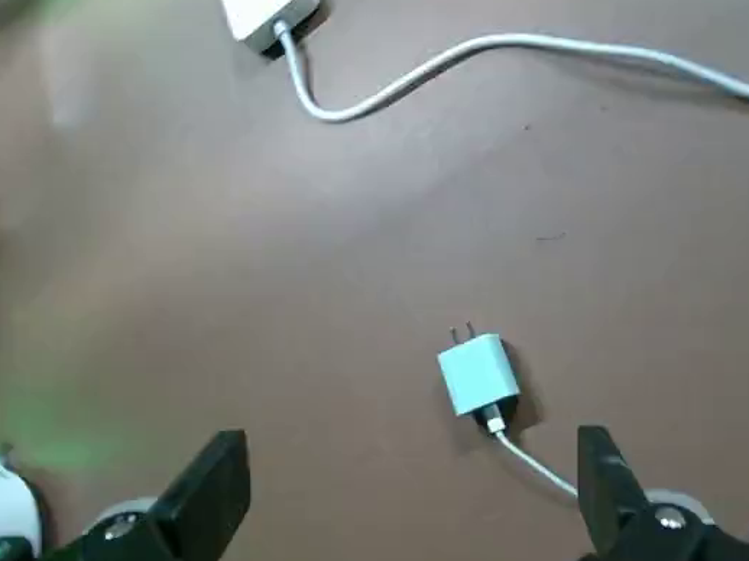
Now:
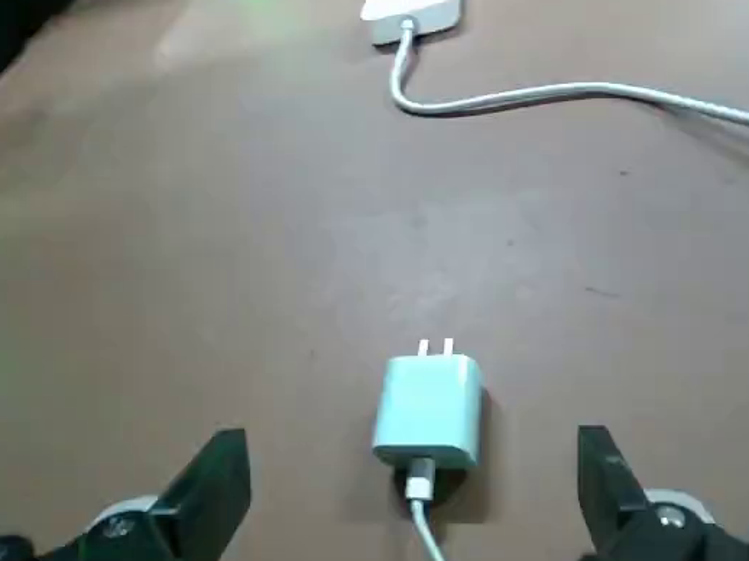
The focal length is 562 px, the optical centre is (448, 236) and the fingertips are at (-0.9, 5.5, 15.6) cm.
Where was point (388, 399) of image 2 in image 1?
[451, 382]
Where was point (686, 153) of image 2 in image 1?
[568, 91]
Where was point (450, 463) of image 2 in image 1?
[505, 400]
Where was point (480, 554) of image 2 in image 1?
[548, 442]
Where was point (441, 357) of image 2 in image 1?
[473, 342]
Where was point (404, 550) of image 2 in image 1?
[501, 459]
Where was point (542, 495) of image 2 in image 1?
[571, 390]
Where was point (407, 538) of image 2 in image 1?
[501, 452]
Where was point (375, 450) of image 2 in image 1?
[459, 416]
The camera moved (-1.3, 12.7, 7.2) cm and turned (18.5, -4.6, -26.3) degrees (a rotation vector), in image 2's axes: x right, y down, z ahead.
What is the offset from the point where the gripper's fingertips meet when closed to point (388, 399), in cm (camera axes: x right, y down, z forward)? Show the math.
In image 1: (451, 382)
Lens distortion: small
With the camera's turn undone = (451, 382) rotated by (-18.5, 4.6, 26.3) degrees = (379, 589)
Parallax in y = 589 - 399 = 190 px
Pixels from centre = 589 - 236 = 353 px
Depth = (focal length · move down - pixels from centre · move ahead) / parallax = (562 · 12.7 - 353 · 7.2) / 190 = (7137.4 - 2541.6) / 190 = 4595.8 / 190 = 24.2 cm
Right of the camera = (x - centre x) · depth / focal length = (388 - 448) · 24.2 / 562 = -2.6 cm
Down from the camera = (y - centre y) · depth / focal length = (399 - 236) · 24.2 / 562 = 7.0 cm
From the fingertips = (right, down, depth) - fingertips = (-2.6, 7.0, 24.2) - (-0.9, 5.5, 15.6) = (-1.7, 1.5, 8.6) cm
Between the fingers? no
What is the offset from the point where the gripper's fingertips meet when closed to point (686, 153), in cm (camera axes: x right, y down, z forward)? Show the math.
In image 1: (568, 91)
Lens distortion: small
With the camera's turn undone = (568, 91) rotated by (-18.5, 4.6, 26.3) degrees = (624, 347)
Parallax in y = 347 - 153 = 194 px
Pixels from centre = 347 - 236 = 111 px
Depth = (focal length · move down - pixels from centre · move ahead) / parallax = (562 · 12.7 - 111 · 7.2) / 194 = (7137.4 - 799.2) / 194 = 6338.2 / 194 = 32.7 cm
Right of the camera = (x - centre x) · depth / focal length = (686 - 448) · 32.7 / 562 = 13.8 cm
Down from the camera = (y - centre y) · depth / focal length = (153 - 236) · 32.7 / 562 = -4.8 cm
From the fingertips = (right, down, depth) - fingertips = (13.8, -4.8, 32.7) - (-0.9, 5.5, 15.6) = (14.7, -10.3, 17.1) cm
Between the fingers? no
